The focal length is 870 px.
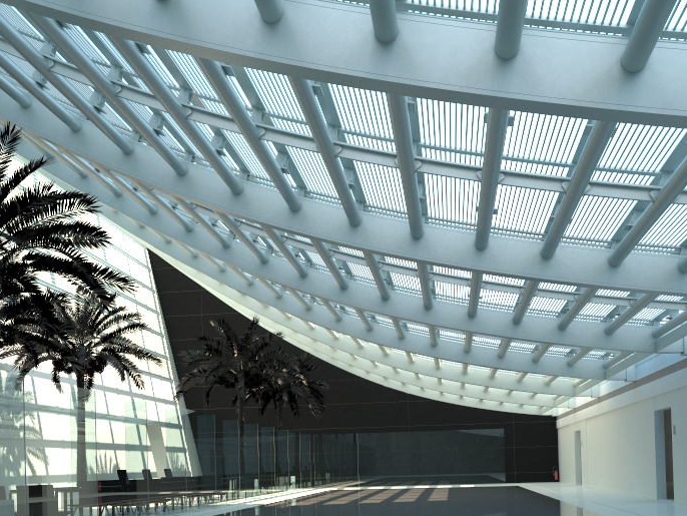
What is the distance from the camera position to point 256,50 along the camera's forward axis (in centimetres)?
764

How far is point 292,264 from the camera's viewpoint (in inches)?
731

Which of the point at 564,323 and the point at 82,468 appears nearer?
the point at 82,468

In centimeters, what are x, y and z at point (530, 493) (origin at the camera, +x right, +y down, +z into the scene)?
(642, 793, 2912)

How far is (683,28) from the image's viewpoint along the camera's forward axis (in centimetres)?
726

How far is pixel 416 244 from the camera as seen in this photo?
1343cm

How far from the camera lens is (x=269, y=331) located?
44631 mm

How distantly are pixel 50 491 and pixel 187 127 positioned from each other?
682cm

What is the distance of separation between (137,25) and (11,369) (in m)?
21.9

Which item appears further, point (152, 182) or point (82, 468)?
point (82, 468)

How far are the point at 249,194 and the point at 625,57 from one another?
774cm

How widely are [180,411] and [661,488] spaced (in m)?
12.4

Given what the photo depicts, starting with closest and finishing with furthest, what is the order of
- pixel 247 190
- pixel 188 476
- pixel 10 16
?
pixel 10 16 < pixel 247 190 < pixel 188 476

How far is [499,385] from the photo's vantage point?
30.7 meters

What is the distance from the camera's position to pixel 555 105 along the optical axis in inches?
286

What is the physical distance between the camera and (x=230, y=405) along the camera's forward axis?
44534mm

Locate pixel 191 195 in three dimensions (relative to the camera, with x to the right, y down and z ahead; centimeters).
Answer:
(-237, -93, 1406)

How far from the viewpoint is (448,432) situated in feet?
136

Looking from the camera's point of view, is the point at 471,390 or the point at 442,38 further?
the point at 471,390

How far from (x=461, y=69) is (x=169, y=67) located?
14.6 feet

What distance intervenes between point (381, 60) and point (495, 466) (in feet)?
118

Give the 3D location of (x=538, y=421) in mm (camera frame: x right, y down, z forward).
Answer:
(9572, 7904, 42473)

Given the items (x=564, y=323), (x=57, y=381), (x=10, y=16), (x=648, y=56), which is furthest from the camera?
(x=57, y=381)
